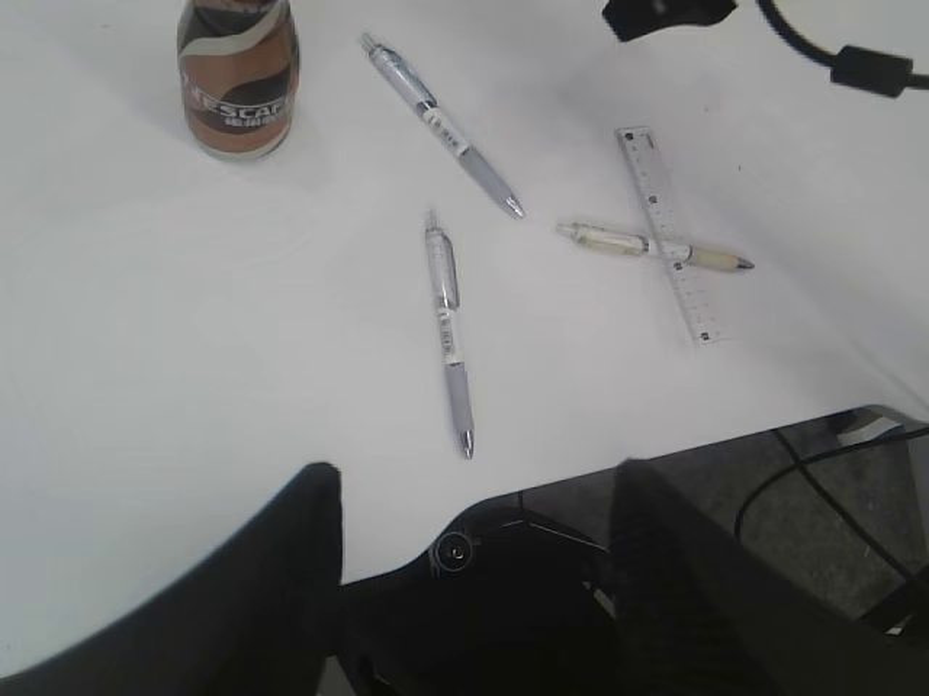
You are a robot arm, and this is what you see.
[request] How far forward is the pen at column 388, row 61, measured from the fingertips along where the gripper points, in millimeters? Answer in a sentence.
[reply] Along where the gripper points, the separation between its tips and the pen at column 388, row 61 is 371 millimeters.
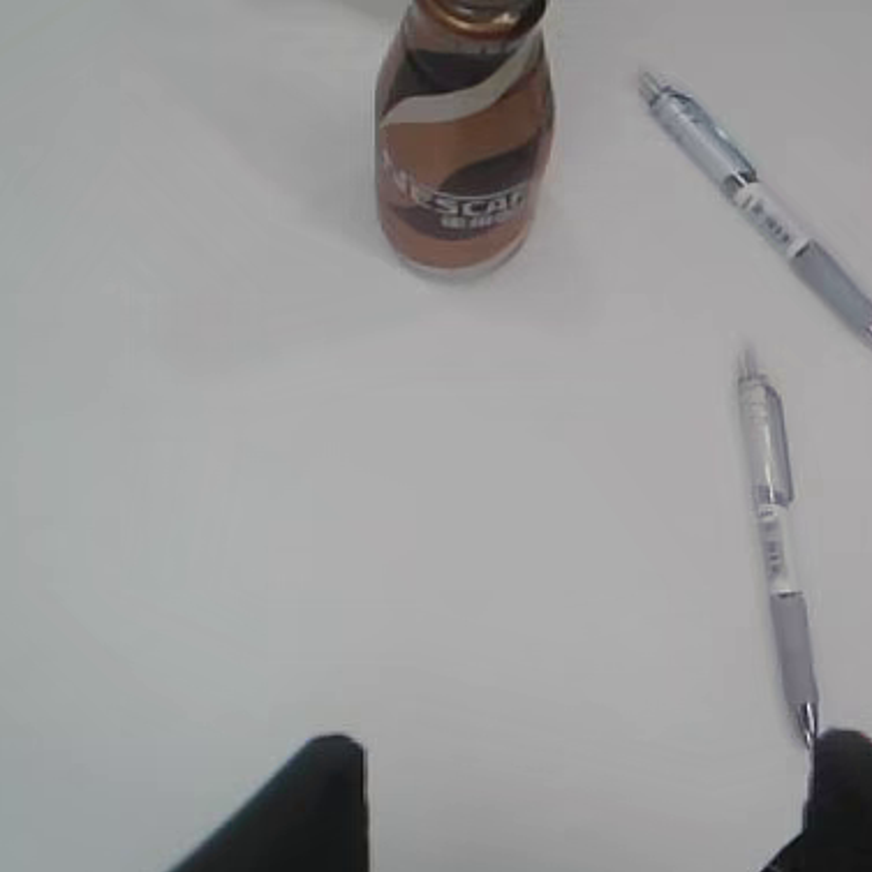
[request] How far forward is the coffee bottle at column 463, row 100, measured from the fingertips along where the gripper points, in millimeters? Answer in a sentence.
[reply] Along where the gripper points, the separation between its tips and the coffee bottle at column 463, row 100 is 241 millimeters.
